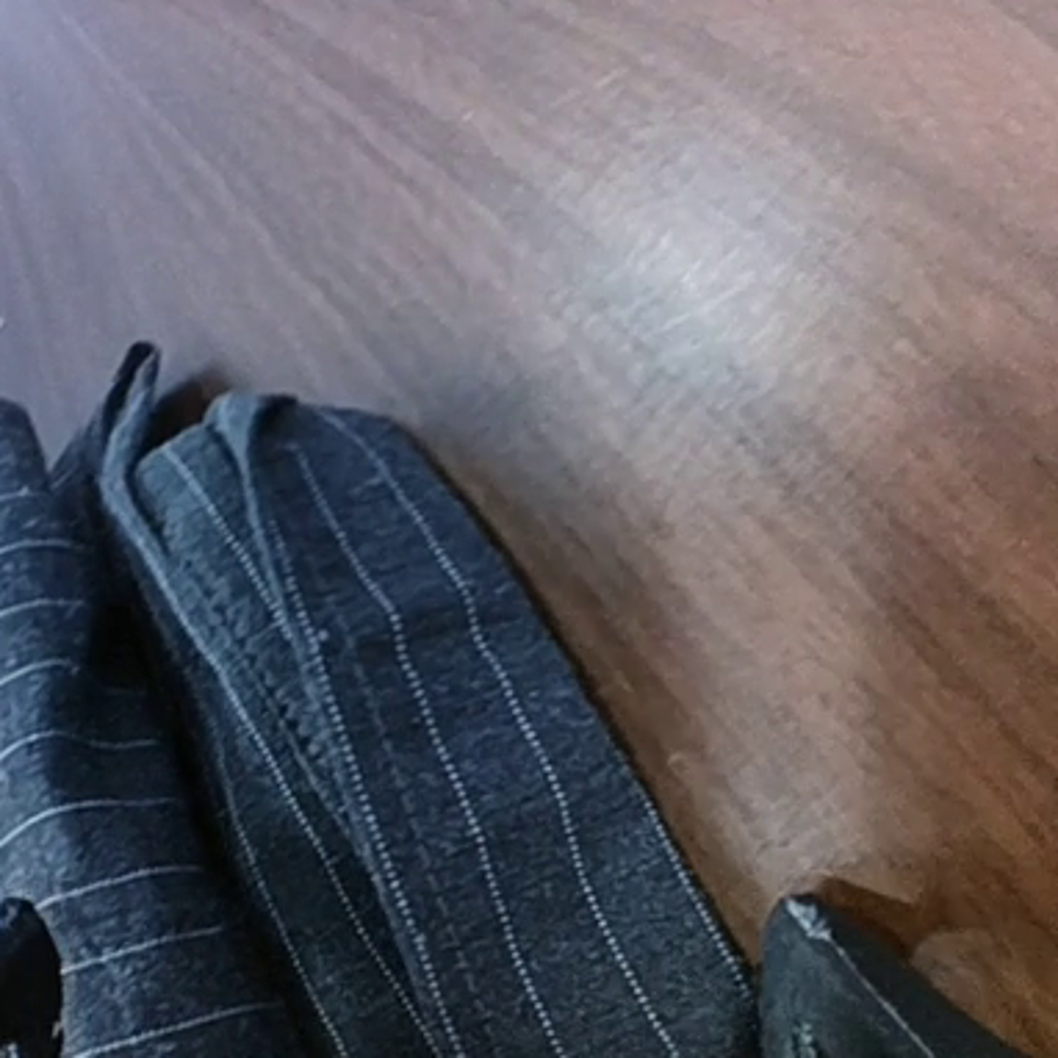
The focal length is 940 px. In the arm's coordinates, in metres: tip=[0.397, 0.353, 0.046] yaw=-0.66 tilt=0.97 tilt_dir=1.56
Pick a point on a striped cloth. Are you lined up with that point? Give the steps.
Striped cloth: pixel (217, 693)
Going straight down, the gripper lands at: (473, 950)
Error right in the image ≈ -0.041 m
Error up in the image ≈ 0.033 m
Image right, in the arm's axes = (cos(yaw), sin(yaw)) = (cos(-0.66), sin(-0.66)) = (0.790, -0.613)
Image up, in the arm's axes = (-sin(yaw), cos(yaw)) = (0.613, 0.790)
Move = error right × image right + error up × image up = -0.041 × (0.790, -0.613) + 0.033 × (0.613, 0.790) = (-0.012, 0.051) m
Goal = tip + move = (0.397, 0.353) + (-0.012, 0.051) = (0.385, 0.404) m
Distance to move = √((-0.012)² + 0.051²) = 0.052 m
Lined up (within 0.02 m)? 0.052 ≥ 0.02, so no
